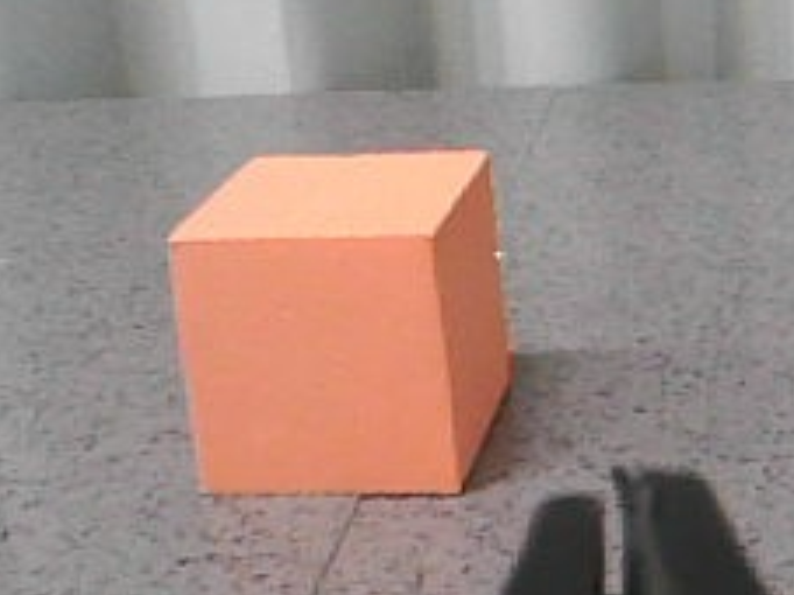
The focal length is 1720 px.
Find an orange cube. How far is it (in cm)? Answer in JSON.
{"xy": [344, 320], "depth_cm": 37.9}
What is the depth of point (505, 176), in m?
0.616
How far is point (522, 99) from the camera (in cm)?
71.5
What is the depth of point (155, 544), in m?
0.376
